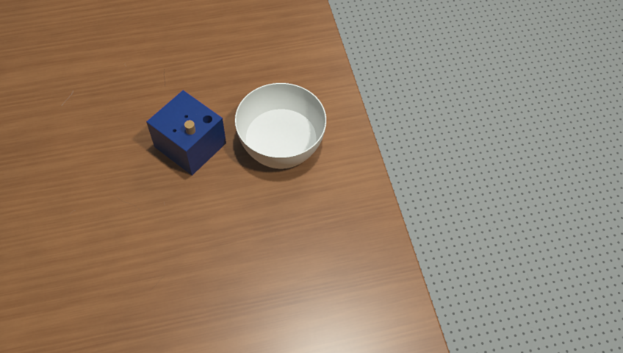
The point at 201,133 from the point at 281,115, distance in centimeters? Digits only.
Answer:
12
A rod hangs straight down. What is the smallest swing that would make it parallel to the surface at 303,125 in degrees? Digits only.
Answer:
90
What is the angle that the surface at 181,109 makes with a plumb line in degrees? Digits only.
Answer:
90
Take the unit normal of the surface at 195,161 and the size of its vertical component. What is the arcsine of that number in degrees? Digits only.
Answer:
0
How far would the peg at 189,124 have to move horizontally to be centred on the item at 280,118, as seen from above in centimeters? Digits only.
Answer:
10
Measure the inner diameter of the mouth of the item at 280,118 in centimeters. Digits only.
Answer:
10
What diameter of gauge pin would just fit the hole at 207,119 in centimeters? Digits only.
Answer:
1
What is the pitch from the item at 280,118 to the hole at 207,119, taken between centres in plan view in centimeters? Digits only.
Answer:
8
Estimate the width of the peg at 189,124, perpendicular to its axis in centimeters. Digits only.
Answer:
1
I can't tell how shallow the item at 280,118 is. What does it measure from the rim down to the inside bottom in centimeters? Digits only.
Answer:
4
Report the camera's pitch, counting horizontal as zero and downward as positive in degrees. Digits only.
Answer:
59
